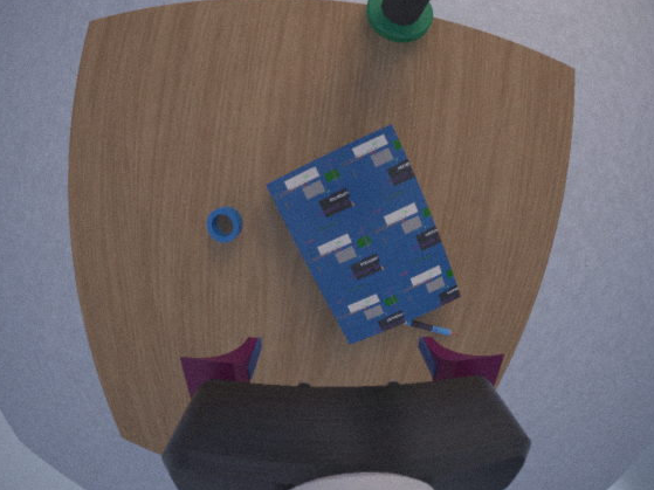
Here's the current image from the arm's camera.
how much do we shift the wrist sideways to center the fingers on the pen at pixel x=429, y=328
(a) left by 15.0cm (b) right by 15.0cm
(b) right by 15.0cm
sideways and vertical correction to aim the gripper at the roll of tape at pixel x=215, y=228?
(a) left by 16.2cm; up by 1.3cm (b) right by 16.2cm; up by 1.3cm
(a) left by 16.2cm; up by 1.3cm
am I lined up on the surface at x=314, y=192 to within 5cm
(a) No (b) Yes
(a) No
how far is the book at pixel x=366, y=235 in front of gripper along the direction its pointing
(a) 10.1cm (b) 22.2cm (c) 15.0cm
(b) 22.2cm
